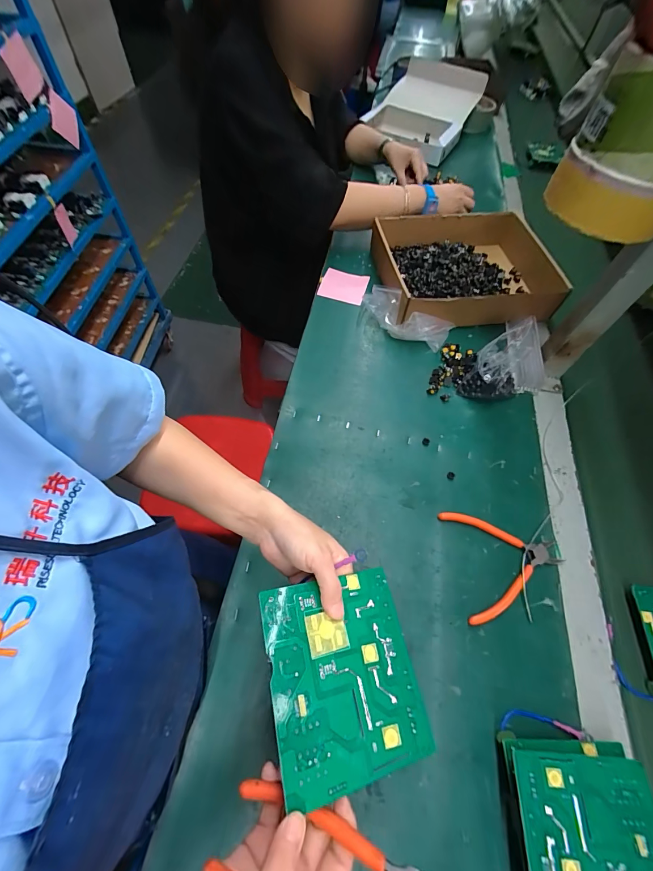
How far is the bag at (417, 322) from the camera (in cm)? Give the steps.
Endpoints: (365, 295), (443, 344)
True span ≈ 16.0 cm
Span in pixels = √((443 − 365)² + (344 − 295)²) = 92 px
Focal length ≈ 350 px
Depth = focal length × true span ÷ span in pixels = 350 × 16.0 ÷ 92 = 60.9 cm
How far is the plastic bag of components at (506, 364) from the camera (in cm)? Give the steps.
Endpoints: (458, 383), (544, 382)
True span ≈ 12.7 cm
Span in pixels = √((544 − 458)² + (383 − 382)²) = 86 px
Depth = focal length × true span ÷ span in pixels = 350 × 12.7 ÷ 86 = 51.7 cm
